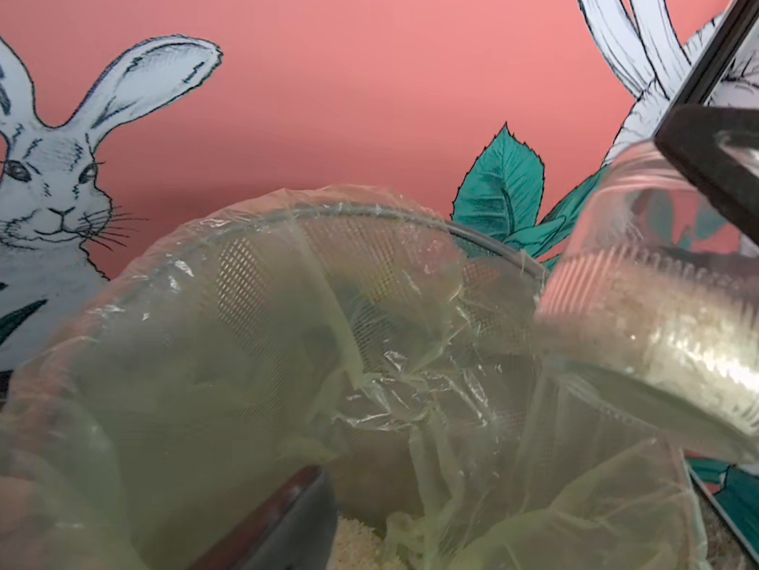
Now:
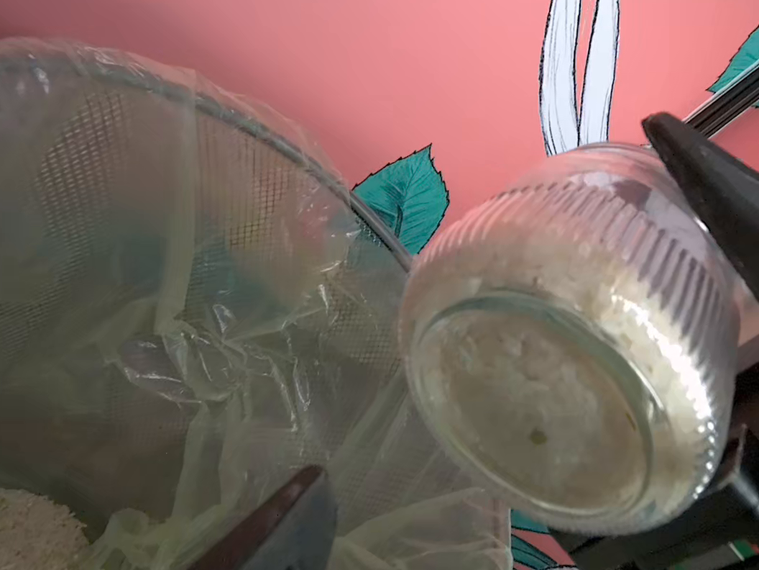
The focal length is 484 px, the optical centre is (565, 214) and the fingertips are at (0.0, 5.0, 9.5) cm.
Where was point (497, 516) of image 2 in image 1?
[671, 461]
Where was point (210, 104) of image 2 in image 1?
[307, 210]
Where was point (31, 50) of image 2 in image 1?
[166, 250]
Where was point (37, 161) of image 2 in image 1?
[215, 314]
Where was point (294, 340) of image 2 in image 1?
[455, 356]
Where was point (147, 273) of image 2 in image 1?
[328, 352]
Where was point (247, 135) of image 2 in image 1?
[346, 217]
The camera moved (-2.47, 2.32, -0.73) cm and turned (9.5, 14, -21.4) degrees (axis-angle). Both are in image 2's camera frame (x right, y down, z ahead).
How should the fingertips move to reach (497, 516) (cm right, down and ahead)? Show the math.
In image 1: (671, 461)
Lens distortion: small, but non-square pixels can throw off triangulation
Estimated depth ≈ 23.1 cm
Right of the camera ≈ -3.2 cm
Down from the camera ≈ 13.5 cm
Offset = (right, down, depth) − fingertips = (-3.2, 13.5, 23.1) − (0.0, 5.0, 9.5) = (-3.2, 8.5, 13.6) cm
Between the fingers? no
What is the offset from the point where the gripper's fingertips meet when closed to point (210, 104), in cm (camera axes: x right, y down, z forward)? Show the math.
In image 1: (307, 210)
Lens distortion: small
Corrected for the turn = (307, 210) rotated by (-9.5, -14, 21.4) degrees = (141, 160)
Shift in x = 141 − 210 = -69 px
Pixels from centre = 141 − 565 = -424 px
Depth = (focal length × move right − pixels from centre × move ahead) ÷ shift = (484 × (-2.47) − (-424) × (-0.73)) ÷ (-69) = (-1195.48 − 309.52) ÷ (-69) = -1505 ÷ (-69) = 21.8 cm
Right of the camera ≈ -15.9 cm
Down from the camera ≈ -4.6 cm
Offset = (right, down, depth) − fingertips = (-15.9, -4.6, 21.8) − (0.0, 5.0, 9.5) = (-15.9, -9.6, 12.3) cm
Between the fingers? no
